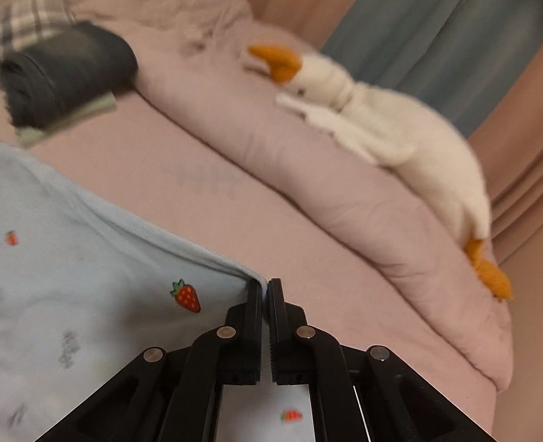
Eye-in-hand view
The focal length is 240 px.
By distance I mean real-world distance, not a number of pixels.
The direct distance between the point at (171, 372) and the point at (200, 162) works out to 0.240 m.
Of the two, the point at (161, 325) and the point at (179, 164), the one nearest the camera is the point at (161, 325).
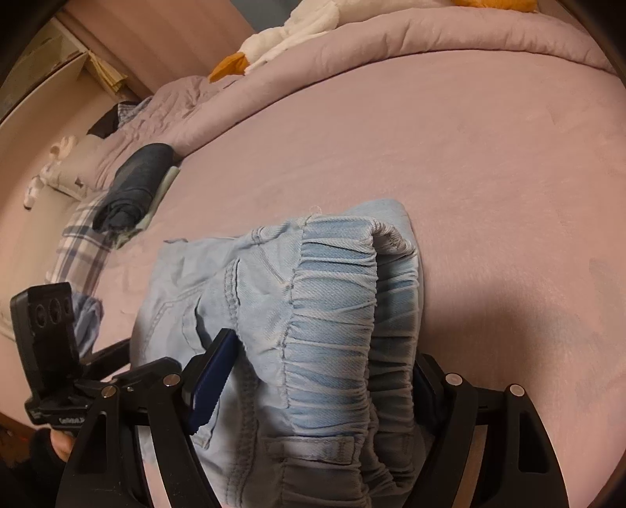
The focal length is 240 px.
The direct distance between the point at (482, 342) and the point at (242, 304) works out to 0.095 m.
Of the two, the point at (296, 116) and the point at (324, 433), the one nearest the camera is the point at (324, 433).
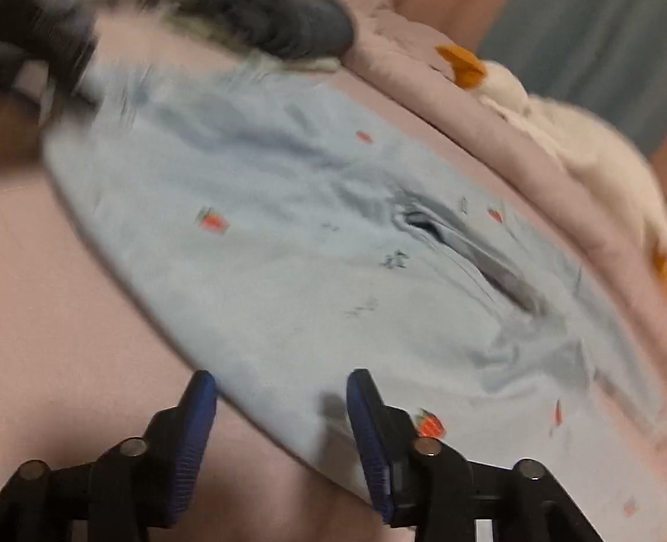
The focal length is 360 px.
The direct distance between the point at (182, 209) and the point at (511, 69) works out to 1.229 m.
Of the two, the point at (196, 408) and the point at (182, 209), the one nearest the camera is the point at (196, 408).
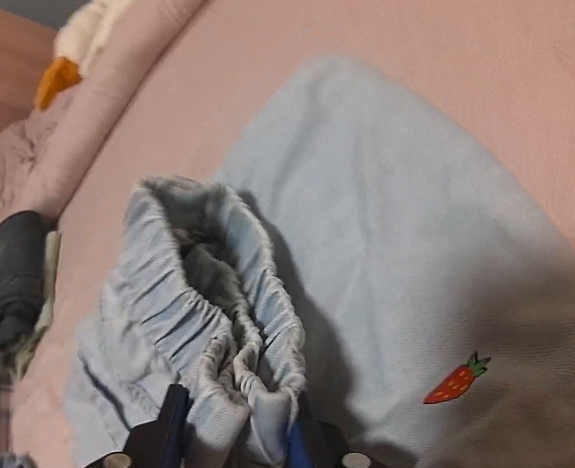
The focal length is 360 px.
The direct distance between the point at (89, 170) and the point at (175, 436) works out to 0.432 m.
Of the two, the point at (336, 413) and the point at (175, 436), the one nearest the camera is the point at (175, 436).
